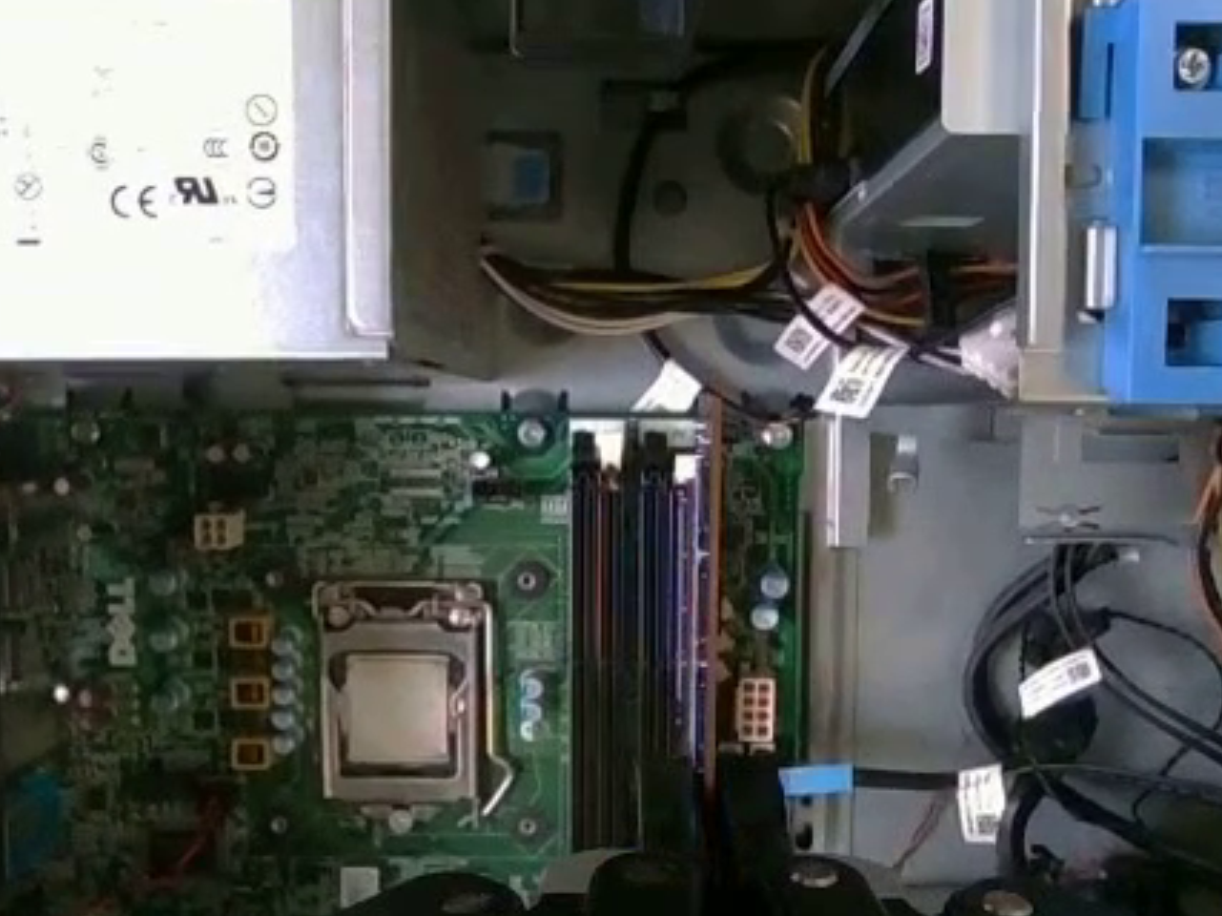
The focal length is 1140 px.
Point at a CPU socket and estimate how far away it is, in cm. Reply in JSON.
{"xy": [404, 648], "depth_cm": 33.4}
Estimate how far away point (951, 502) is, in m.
0.353
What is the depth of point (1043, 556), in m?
0.354
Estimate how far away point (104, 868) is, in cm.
34.3
